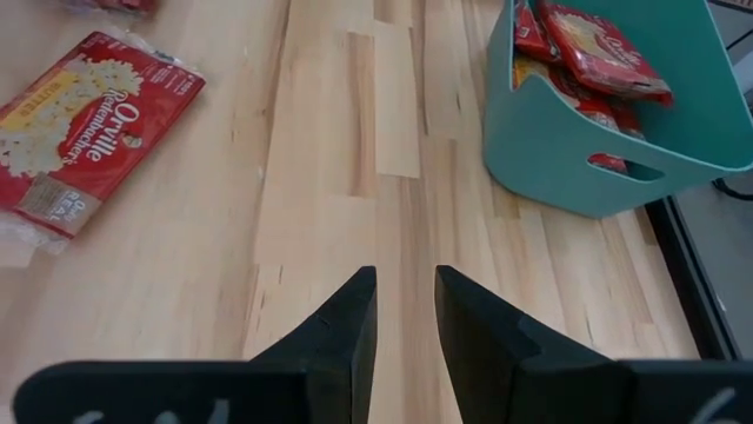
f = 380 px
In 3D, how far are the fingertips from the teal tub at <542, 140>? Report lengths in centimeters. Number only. 23.1
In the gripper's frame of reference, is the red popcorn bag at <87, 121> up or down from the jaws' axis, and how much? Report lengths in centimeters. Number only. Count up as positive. 2.1
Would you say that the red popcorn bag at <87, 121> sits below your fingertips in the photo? no
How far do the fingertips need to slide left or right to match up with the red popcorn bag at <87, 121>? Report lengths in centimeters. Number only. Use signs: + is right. -22.1
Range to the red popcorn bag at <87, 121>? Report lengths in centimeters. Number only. 27.8
